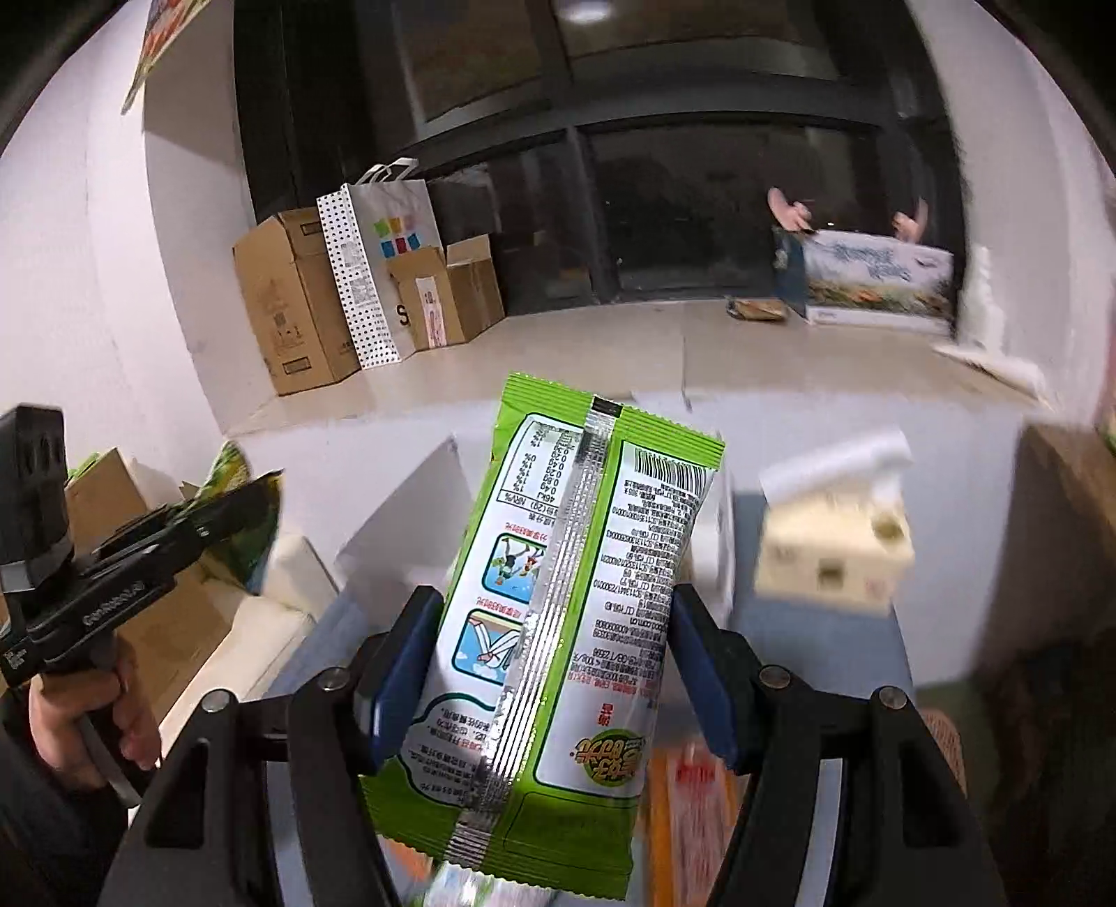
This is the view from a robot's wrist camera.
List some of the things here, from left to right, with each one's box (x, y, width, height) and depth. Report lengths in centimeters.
1. brown cardboard box: [233, 208, 126, 187], 70.3 cm
2. white paper shopping bag: [317, 158, 124, 210], 70.5 cm
3. white open box: [336, 434, 399, 197], 40.0 cm
4. brown cardboard box: [387, 235, 117, 115], 76.1 cm
5. cream tissue box: [755, 430, 159, 185], 27.8 cm

